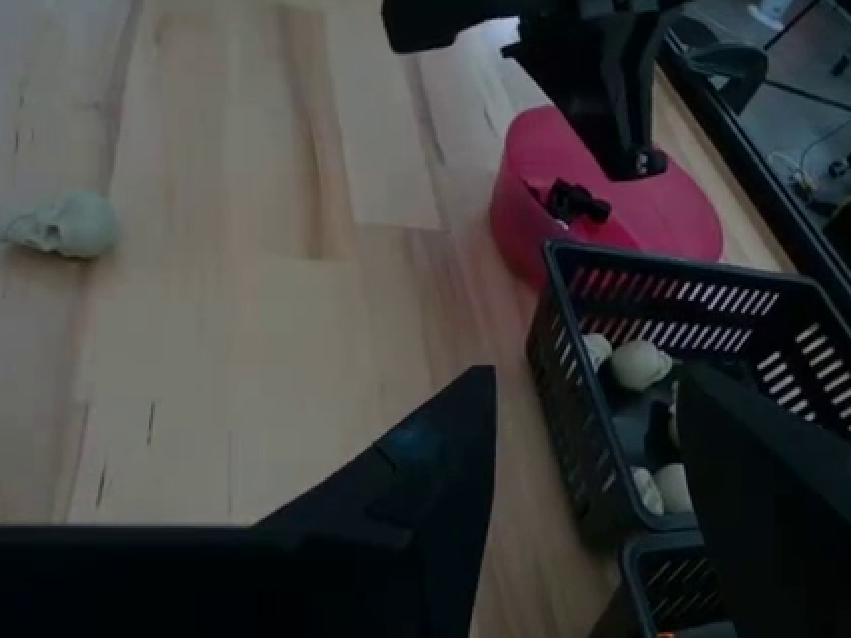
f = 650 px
**Question:** Relative to where the hand is now, is the pale skull at [67, 227] left or right?
**Answer:** It's left for the pale skull at [67, 227].

**Question:** Would the pale skull at [67, 227] remain out ahead of the end effector after it moves 7 cm forward?
**Answer:** Yes

